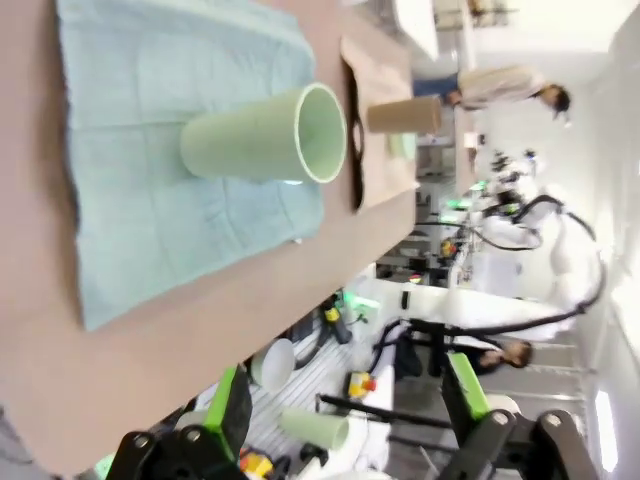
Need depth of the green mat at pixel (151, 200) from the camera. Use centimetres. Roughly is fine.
Around 34 cm
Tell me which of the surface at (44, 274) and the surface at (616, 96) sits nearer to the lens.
The surface at (44, 274)
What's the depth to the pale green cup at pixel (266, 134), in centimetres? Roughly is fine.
Around 29 cm
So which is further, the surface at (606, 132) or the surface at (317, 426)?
The surface at (606, 132)
